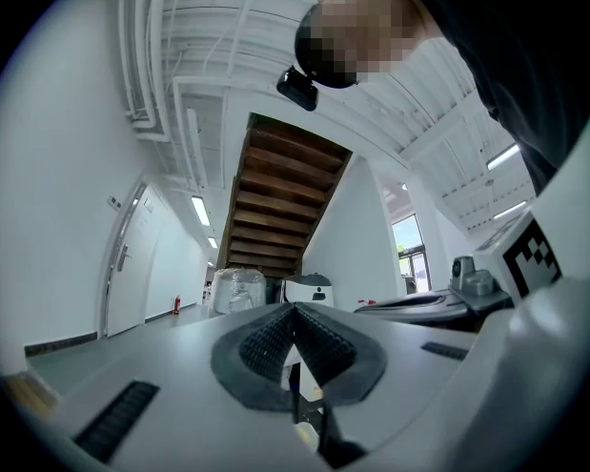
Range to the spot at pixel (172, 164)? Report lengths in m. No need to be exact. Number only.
1.64
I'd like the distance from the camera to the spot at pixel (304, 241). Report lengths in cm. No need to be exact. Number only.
234
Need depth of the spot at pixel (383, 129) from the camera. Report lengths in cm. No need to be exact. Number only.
131
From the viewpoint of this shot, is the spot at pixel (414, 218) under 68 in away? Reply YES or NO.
NO
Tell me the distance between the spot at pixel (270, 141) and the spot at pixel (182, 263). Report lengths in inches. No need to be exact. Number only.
138
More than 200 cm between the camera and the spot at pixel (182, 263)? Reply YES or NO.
YES
